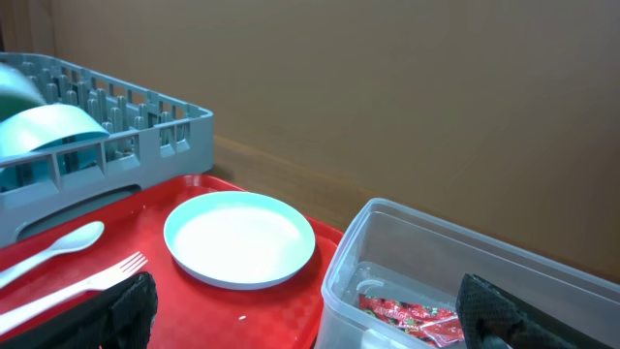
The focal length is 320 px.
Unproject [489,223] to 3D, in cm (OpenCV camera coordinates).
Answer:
(32.2, 8.8, 55.0)

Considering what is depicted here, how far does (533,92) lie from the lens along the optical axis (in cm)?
46.5

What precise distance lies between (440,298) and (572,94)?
354mm

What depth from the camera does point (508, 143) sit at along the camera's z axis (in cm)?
50.0

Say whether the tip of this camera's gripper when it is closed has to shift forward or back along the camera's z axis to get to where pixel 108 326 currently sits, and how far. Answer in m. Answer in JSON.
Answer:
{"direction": "back", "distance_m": 0.022}

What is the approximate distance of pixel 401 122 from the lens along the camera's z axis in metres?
0.56

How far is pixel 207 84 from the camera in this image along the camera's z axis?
2.307 feet

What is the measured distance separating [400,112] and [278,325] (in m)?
0.41

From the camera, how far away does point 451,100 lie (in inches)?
20.22

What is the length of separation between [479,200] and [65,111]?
0.61 metres

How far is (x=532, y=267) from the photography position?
31.0cm

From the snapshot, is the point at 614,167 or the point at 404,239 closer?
the point at 404,239

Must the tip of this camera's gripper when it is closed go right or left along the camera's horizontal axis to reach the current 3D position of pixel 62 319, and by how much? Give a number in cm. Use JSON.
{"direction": "left", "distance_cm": 5.0}

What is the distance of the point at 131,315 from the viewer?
3.22 inches

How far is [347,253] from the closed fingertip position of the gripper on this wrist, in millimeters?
180

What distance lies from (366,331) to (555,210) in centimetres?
47.4

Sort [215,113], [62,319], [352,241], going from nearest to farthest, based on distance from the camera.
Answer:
1. [62,319]
2. [352,241]
3. [215,113]

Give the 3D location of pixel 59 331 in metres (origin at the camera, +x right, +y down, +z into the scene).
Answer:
(-0.048, 0.030, 0.060)

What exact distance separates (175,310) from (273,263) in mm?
118

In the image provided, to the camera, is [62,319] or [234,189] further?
[234,189]

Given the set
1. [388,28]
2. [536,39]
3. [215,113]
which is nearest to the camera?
[536,39]

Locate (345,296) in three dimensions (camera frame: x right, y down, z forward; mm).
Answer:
(41, 133, 339)

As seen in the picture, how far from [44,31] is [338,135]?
2.799 feet

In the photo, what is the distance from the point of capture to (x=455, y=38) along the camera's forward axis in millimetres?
484

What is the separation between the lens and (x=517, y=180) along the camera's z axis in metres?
0.51

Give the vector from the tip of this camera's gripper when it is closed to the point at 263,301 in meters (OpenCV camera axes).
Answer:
(-0.044, 0.098, 0.229)

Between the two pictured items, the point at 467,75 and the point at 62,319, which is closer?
the point at 62,319
